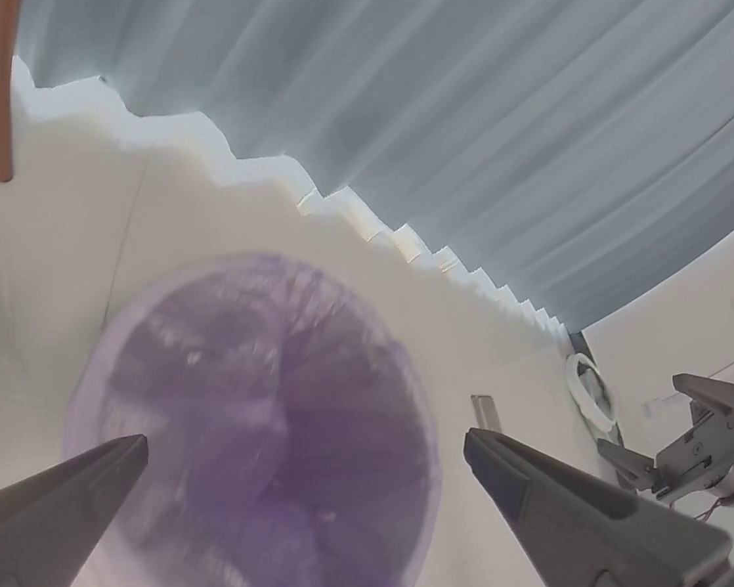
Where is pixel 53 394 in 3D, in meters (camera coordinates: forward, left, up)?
(0.240, 0.303, -0.109)

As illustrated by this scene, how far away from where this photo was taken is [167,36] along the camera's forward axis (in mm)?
343

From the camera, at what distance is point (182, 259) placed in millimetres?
430

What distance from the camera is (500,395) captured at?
93.0cm

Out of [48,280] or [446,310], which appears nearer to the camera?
[48,280]

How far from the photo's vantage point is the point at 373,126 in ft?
2.01

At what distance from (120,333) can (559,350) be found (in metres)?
1.92

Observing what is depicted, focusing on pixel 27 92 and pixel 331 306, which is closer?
pixel 331 306

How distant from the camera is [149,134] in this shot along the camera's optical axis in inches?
18.88

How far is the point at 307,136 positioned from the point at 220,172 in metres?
0.20

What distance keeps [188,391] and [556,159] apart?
2.952ft

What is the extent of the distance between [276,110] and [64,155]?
1.137 ft

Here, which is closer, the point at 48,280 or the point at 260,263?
the point at 260,263

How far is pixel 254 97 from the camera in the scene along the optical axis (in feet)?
1.65

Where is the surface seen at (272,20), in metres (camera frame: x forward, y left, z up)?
(0.432, 0.134, 0.441)

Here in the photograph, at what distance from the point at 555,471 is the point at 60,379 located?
396mm

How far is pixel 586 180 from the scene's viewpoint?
0.87 m

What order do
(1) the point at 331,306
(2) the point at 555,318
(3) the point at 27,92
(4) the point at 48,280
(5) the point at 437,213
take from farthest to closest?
(2) the point at 555,318
(5) the point at 437,213
(3) the point at 27,92
(4) the point at 48,280
(1) the point at 331,306

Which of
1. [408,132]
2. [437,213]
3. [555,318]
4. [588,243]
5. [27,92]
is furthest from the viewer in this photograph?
[555,318]

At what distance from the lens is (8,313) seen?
0.23m

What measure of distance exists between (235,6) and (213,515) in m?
0.60

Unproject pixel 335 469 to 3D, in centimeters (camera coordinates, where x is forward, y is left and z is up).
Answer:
(22.1, 1.8, -12.2)

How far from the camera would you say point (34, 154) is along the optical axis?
304mm
